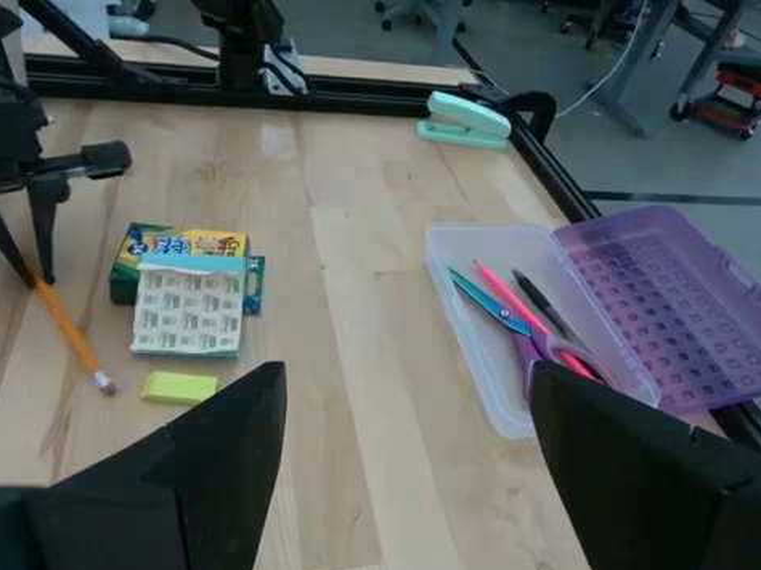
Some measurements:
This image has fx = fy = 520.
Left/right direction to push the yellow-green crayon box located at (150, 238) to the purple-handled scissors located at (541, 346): right.
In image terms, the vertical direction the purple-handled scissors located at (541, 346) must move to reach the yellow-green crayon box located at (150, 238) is up.
